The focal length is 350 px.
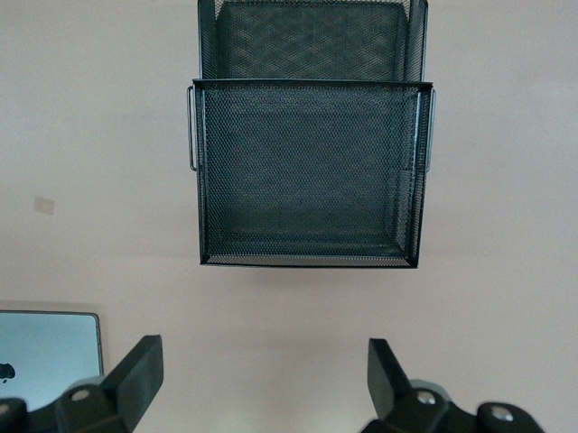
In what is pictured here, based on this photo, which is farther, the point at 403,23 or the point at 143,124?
the point at 143,124

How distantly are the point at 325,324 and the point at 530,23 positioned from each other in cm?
53.4

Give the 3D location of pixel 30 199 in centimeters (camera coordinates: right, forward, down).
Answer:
(-40.5, 53.7, -2.8)

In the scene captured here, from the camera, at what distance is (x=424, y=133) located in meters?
0.38

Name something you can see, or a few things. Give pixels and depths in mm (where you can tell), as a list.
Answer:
- closed silver laptop [45,356]: 581 mm
- two-tier black wire-mesh tray [307,170]

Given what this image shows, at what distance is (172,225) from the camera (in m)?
0.54

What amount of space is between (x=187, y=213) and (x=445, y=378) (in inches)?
20.06

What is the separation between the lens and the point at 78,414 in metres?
0.10

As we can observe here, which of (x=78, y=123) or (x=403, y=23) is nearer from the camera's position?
(x=403, y=23)

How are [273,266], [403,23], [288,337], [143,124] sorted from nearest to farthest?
[273,266]
[403,23]
[143,124]
[288,337]

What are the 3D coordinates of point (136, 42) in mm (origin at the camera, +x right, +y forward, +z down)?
(-220, 494, -250)

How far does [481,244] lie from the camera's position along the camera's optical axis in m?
0.55

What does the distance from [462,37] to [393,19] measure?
4.05 inches

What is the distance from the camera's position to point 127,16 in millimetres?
488

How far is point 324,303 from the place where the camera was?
565 millimetres

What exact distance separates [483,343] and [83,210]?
0.68 m

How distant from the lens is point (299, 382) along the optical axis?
0.59 m

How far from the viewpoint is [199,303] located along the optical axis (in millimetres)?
567
